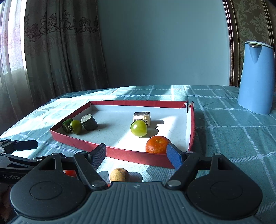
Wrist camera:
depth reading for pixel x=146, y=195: 4.9 cm.
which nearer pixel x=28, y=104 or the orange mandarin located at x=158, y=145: The orange mandarin located at x=158, y=145.
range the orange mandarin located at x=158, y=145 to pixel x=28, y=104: 98.6 cm.
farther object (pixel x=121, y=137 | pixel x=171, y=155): Pixel x=121, y=137.
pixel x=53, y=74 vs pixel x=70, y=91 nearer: Pixel x=53, y=74.
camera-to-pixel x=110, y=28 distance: 109.8 cm.
